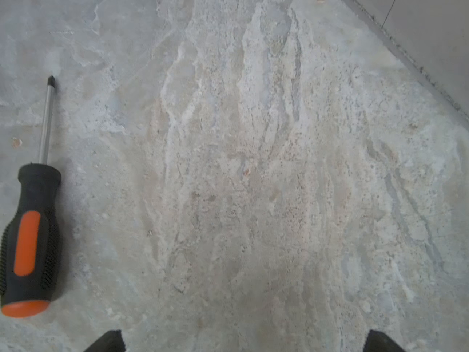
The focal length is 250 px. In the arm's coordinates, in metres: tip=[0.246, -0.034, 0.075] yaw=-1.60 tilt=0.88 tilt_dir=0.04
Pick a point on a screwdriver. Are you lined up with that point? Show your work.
Screwdriver: pixel (31, 244)
Where the gripper would land, going straight down: (249, 333)
Offset right in the picture ≈ -0.130 m
Offset up in the picture ≈ 0.047 m
Picture right, in the arm's axes = (cos(yaw), sin(yaw)) = (cos(-1.60), sin(-1.60)) = (-0.029, -1.000)
Picture up, in the arm's axes = (-sin(yaw), cos(yaw)) = (1.000, -0.029)
Move = offset right × picture right + offset up × picture up = -0.130 × (-0.029, -1.000) + 0.047 × (1.000, -0.029) = (0.051, 0.129) m
Target = tip + move = (0.246, -0.034) + (0.051, 0.129) = (0.297, 0.095) m
Distance to move = √(0.051² + 0.129²) = 0.139 m
Lined up (within 0.02 m)? 0.139 ≥ 0.02, so no
